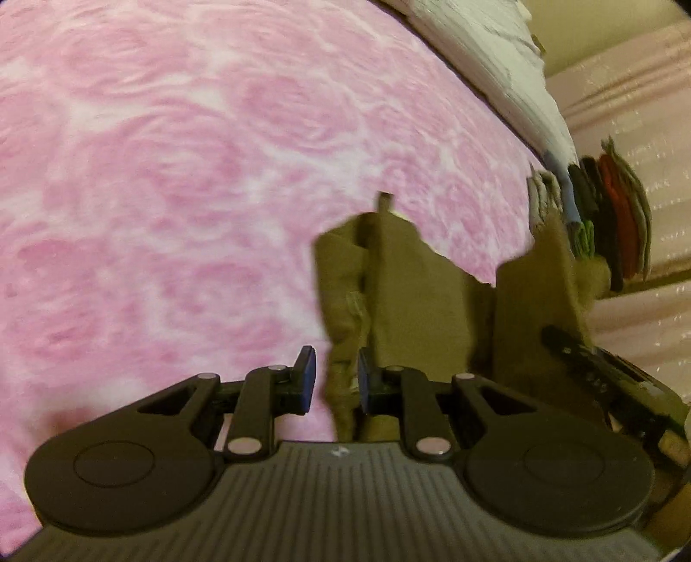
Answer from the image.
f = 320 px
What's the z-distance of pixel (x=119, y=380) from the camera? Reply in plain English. From where the picture was taken, pixel (x=119, y=380) is about 141 millimetres away.
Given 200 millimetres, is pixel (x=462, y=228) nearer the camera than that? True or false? False.
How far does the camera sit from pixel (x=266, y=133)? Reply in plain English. The camera's distance to pixel (x=266, y=133) comes out to 243 millimetres.
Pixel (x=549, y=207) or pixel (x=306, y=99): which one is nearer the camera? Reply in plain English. Of pixel (x=549, y=207) and pixel (x=306, y=99), the one in front from the camera's view is pixel (x=306, y=99).
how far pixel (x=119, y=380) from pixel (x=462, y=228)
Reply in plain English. The distance separating pixel (x=119, y=380) and pixel (x=462, y=228) is roughly 407 millimetres.
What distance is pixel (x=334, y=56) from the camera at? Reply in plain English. The z-distance from the camera to pixel (x=334, y=56) is 326 millimetres.
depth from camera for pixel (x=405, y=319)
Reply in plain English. The depth of pixel (x=405, y=319) is 250 millimetres.
